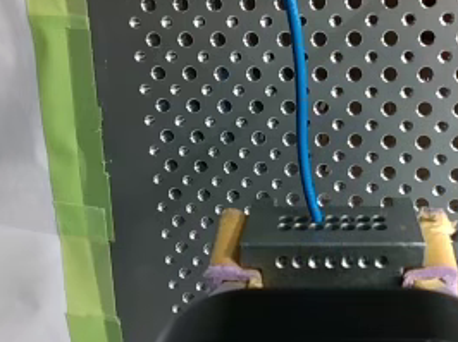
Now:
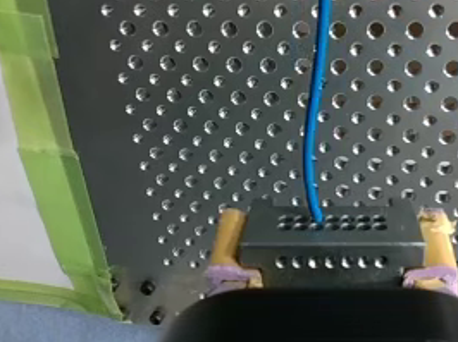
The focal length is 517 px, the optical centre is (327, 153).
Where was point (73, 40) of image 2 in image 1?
[129, 228]
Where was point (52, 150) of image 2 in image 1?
[96, 315]
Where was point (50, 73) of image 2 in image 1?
[105, 252]
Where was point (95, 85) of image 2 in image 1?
[144, 263]
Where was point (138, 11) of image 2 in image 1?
[189, 208]
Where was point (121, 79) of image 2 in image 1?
[167, 260]
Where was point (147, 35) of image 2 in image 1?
[194, 227]
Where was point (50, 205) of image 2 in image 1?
out of view
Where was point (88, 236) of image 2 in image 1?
out of view
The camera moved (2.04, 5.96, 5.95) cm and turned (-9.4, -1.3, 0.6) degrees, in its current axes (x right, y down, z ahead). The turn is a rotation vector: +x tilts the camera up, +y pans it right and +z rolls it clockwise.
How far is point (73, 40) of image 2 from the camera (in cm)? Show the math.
Match in image 1: (129, 228)
Lens distortion: small
With the camera's turn undone = (129, 228) rotated by (9.4, 1.3, -0.6) degrees = (145, 144)
Parallax in y = 144 - 40 = 104 px
Pixels from centre = 144 - 153 = -9 px
Depth = (focal length * move down - pixels from centre * move ahead) / parallax = (517 * 5.96 - (-9) * 5.95) / 104 = (3081.32 - (-53.55)) / 104 = 3134.87 / 104 = 30.1 cm
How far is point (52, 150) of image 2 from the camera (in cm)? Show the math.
Match in image 1: (96, 315)
Lens distortion: small
With the camera's turn undone = (96, 315) rotated by (9.4, 1.3, -0.6) degrees = (119, 227)
Parallax in y = 227 - 150 = 77 px
Pixels from centre = 227 - 153 = 74 px
Depth = (focal length * move down - pixels from centre * move ahead) / parallax = (517 * 5.96 - 74 * 5.95) / 77 = (3081.32 - 440.3) / 77 = 2641.02 / 77 = 34.3 cm
